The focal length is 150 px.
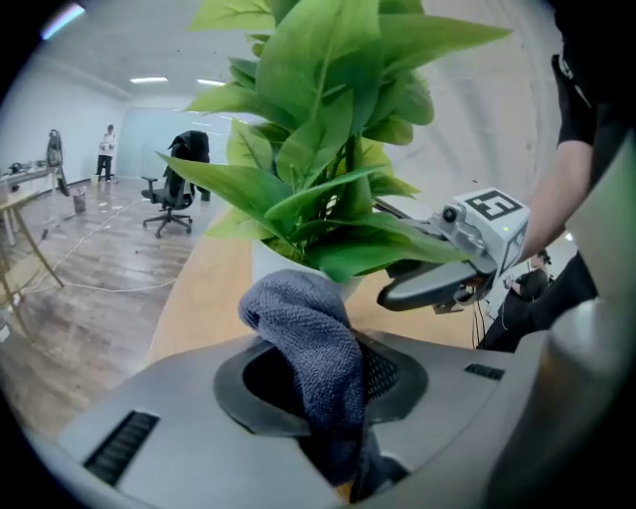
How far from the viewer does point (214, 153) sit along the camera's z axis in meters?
3.658

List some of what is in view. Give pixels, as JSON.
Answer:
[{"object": "grey-blue cloth", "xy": [311, 342]}, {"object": "pot", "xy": [267, 265]}]

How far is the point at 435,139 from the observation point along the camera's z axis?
3.017 m

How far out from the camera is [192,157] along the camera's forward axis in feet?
3.575
